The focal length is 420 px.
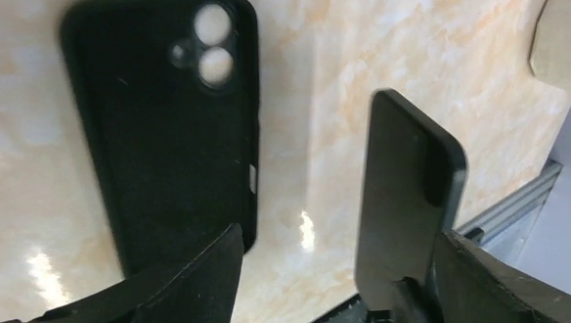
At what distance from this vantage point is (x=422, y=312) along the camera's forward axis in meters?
0.189

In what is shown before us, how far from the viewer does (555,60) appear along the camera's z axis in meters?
0.348

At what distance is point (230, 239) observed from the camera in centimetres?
13.7

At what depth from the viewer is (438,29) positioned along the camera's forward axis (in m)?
0.278

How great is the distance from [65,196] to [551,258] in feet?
2.465

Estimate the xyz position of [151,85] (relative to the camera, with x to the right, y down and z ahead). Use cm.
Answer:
(-5.4, -3.1, 18.2)

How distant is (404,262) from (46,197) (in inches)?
6.38

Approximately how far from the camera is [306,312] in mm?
363

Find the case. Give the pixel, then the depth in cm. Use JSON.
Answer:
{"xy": [162, 125], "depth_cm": 19.3}

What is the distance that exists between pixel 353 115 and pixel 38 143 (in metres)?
0.171

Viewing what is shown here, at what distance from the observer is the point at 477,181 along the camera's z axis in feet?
1.469

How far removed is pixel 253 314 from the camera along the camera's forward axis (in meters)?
0.317

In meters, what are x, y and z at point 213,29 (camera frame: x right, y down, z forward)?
(-0.030, -0.056, 0.189)

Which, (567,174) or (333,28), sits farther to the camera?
(567,174)

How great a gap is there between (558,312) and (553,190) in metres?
0.688

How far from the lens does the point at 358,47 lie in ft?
0.800

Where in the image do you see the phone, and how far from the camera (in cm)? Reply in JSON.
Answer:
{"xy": [407, 194], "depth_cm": 18.7}

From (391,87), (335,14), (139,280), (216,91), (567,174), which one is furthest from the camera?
(567,174)

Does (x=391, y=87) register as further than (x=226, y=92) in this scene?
Yes
